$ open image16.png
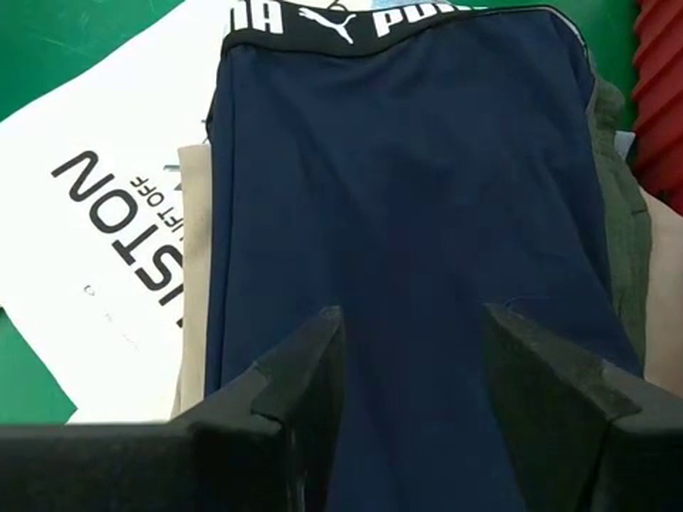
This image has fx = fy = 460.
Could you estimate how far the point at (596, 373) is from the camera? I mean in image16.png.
6.9 centimetres

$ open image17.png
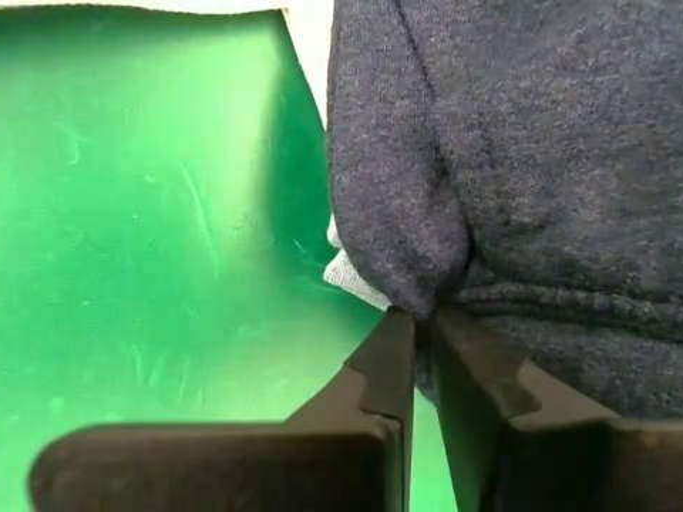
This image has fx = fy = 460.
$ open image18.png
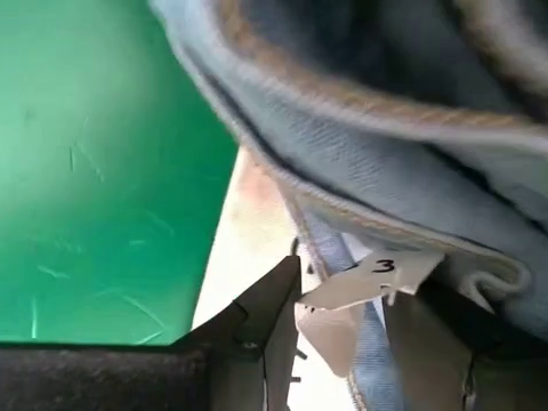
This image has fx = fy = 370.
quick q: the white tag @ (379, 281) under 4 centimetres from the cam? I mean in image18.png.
No

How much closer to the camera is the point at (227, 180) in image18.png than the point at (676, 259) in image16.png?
12.1 centimetres

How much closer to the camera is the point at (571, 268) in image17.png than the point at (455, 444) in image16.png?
10.6 centimetres

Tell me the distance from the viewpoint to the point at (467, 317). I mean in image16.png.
20.5 centimetres

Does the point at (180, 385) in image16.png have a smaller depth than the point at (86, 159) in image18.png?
No

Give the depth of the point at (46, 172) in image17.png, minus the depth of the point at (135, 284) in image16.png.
-19.6 centimetres

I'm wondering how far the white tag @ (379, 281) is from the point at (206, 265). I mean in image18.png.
5.9 centimetres

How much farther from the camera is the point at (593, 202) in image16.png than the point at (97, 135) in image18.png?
9.9 centimetres

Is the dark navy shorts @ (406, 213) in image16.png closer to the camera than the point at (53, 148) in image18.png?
No

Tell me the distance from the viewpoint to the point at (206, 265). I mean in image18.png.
12.3 centimetres

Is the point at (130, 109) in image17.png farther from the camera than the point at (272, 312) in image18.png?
Yes

